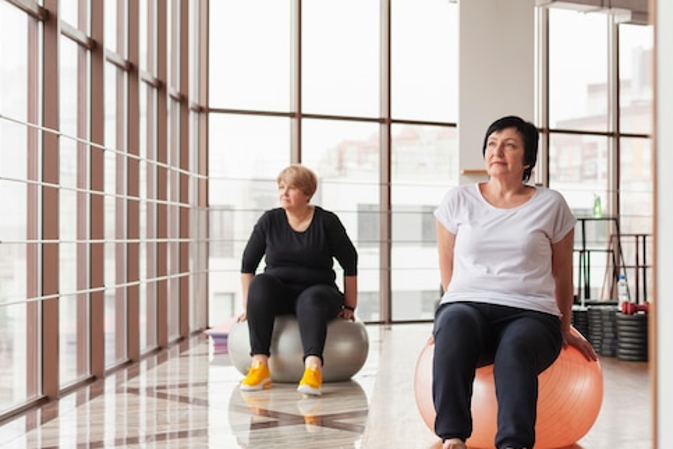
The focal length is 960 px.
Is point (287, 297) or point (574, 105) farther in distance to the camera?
point (574, 105)

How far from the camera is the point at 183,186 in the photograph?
7.06 metres

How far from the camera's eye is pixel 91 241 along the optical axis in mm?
4422

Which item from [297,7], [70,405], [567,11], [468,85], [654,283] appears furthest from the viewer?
[567,11]

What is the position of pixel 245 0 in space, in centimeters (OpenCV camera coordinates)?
(-75, -184, 791)

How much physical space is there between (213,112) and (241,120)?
249 mm

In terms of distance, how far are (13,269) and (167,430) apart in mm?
1185

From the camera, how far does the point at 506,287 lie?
2926 millimetres

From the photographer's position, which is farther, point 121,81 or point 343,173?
point 343,173

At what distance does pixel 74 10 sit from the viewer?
4983mm

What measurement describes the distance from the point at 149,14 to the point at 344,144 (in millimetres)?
2398

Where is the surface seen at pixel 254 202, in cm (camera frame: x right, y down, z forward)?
(-67, -18, 788)

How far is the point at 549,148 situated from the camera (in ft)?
30.7

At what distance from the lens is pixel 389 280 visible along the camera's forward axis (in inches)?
329

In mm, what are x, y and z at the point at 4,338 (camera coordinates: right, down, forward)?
(-1401, 480, 4034)

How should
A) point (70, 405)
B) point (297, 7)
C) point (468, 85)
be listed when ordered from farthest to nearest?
point (297, 7) → point (468, 85) → point (70, 405)

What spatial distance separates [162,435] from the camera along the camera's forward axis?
3393 mm

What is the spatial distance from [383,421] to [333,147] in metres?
4.86

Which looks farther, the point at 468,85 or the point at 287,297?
the point at 468,85

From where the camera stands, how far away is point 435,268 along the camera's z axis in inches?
335

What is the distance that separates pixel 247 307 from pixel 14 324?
3.35ft

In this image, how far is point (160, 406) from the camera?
4017 mm

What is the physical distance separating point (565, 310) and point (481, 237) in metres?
0.37
